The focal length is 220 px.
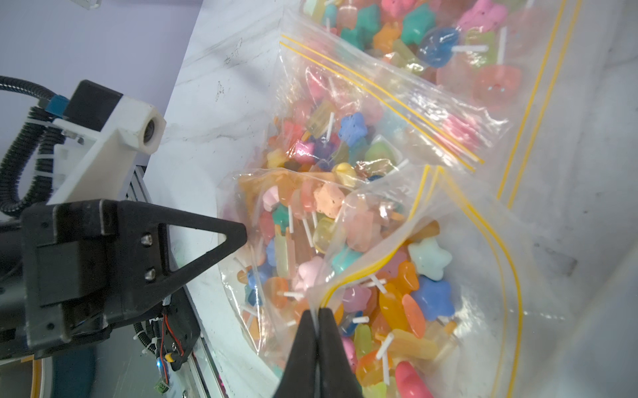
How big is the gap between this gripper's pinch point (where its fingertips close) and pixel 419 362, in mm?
77

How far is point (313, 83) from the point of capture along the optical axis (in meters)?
0.197

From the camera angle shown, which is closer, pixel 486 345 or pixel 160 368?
pixel 486 345

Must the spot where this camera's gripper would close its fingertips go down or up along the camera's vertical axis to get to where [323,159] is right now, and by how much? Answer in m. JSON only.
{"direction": "up", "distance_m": 0.077}

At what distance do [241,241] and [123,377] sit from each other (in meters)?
0.454

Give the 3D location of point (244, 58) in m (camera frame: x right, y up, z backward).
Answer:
(-0.092, 0.167, -0.294)

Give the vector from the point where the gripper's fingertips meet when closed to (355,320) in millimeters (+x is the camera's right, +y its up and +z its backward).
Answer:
(23, -18, -34)

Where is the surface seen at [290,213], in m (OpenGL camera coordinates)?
(-0.017, -0.013, -0.165)

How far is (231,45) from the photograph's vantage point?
31.9 cm

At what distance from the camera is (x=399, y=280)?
0.428 ft

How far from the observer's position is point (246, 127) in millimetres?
273

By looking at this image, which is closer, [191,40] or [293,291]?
[293,291]

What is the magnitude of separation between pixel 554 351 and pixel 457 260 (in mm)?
50

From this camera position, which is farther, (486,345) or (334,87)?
(334,87)

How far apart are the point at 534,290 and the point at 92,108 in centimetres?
27.7

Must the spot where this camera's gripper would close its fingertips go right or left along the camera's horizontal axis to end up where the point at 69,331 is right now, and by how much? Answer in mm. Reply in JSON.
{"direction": "left", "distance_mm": 124}

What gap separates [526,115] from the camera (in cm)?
11.9

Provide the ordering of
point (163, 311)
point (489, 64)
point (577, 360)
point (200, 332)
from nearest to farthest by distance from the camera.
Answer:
point (577, 360) → point (489, 64) → point (200, 332) → point (163, 311)

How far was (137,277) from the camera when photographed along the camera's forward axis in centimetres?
13.4

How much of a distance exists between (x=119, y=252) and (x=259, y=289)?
91 millimetres

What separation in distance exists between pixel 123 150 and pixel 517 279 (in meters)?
0.251

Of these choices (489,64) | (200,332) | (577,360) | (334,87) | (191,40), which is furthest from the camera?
(191,40)

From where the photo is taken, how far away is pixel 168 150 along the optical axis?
0.410m

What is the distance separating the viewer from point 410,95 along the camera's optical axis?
0.481 feet

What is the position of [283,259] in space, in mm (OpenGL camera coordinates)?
(-22, -44, -160)

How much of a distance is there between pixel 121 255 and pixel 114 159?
6.1 cm

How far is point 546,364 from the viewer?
0.105m
